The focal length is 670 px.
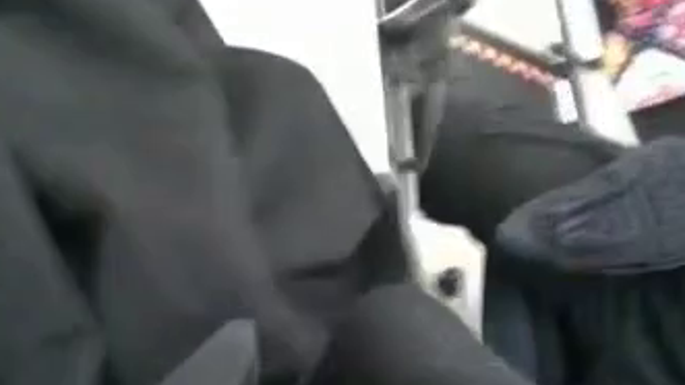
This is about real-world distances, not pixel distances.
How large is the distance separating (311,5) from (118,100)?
15.7 centimetres

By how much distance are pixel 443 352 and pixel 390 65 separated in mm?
299

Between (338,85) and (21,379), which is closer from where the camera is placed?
(21,379)

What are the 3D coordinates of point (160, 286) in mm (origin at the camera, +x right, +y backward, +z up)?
(-54, -193, -28)

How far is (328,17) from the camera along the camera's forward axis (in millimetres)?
356

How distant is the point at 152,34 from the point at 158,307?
0.320 feet

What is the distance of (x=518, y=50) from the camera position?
232.5 centimetres

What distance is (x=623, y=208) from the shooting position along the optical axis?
79.8 cm

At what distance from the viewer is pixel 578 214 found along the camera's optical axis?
32.55 inches

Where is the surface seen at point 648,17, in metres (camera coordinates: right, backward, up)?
(0.960, -2.335, 0.552)

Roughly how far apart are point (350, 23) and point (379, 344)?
0.29 metres

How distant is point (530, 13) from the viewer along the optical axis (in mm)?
2482

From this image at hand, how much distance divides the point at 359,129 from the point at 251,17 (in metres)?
0.07

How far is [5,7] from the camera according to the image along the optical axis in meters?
0.21

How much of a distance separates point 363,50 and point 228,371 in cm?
29.7

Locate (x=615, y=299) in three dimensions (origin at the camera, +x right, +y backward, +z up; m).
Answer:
(0.307, -0.809, -0.123)

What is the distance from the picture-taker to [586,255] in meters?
0.81

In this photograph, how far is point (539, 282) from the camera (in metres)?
0.85

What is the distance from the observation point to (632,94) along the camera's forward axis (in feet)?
7.56
